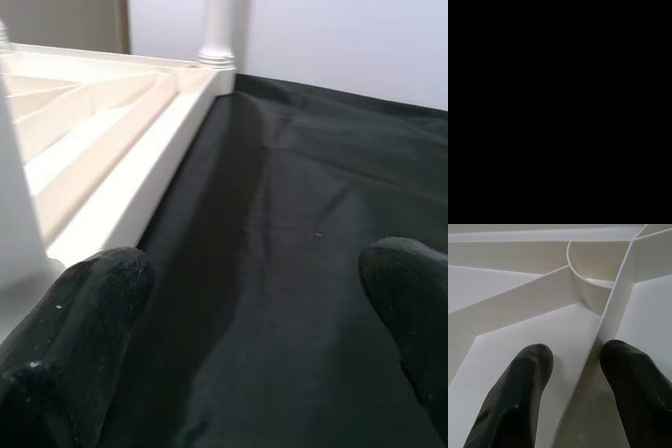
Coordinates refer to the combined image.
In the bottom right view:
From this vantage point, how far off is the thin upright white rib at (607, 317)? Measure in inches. 4 inches
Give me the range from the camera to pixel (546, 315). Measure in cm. 15 centimetres
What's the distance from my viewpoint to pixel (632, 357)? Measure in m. 0.07 metres
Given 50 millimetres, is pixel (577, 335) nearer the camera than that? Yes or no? no
